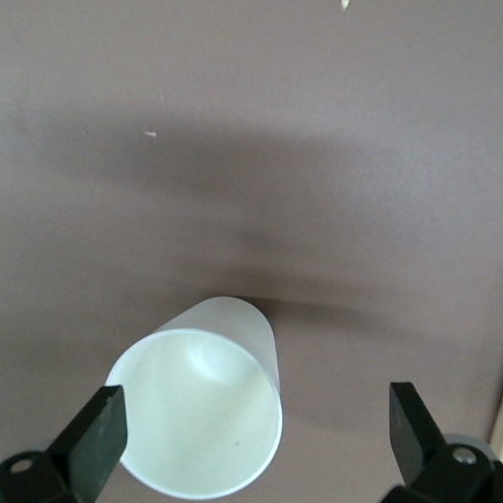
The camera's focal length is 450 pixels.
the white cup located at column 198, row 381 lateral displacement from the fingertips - Left by 4 centimetres
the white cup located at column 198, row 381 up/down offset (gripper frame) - Down by 4 centimetres
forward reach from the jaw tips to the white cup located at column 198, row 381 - 9 centimetres
